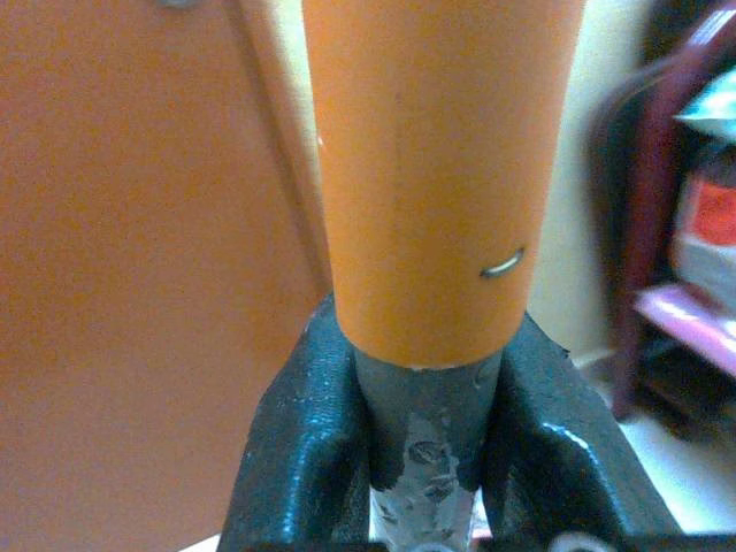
The depth offset of the spot at (96, 76) relative to the spot at (277, 407) is 45 centimetres.
The segment joining the spot at (238, 227) and the spot at (719, 412) has a length of 84 centimetres.
Judging by eye, the spot at (265, 399) is 7 centimetres from the camera.
The spot at (238, 227) sits 64 centimetres from the camera.
